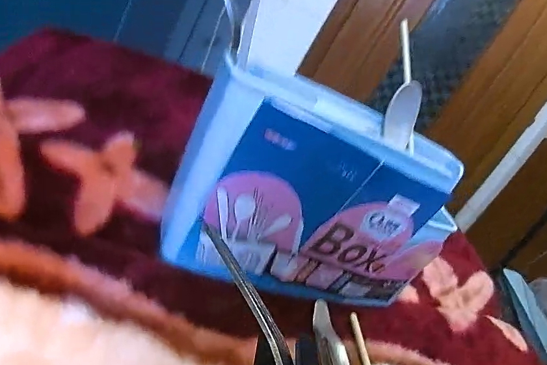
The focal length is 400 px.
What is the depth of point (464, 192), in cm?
153.1
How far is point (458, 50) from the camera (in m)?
1.281
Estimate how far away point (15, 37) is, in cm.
51.0
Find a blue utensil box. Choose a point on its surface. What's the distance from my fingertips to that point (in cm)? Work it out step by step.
Where the fingertips would meet: at (289, 346), depth ≈ 13.1 cm
Blue utensil box: at (306, 193), depth ≈ 20.1 cm
Ahead = object depth - fingertip depth = 20.1 - 13.1 = 7.0 cm
Right of the fingertips ≈ 0.8 cm
Down from the fingertips ≈ -5.9 cm
Straight-line distance = √(ahead² + right² + down²) = √(7.0² + 0.8² + (-5.9)²) = 9.2 cm
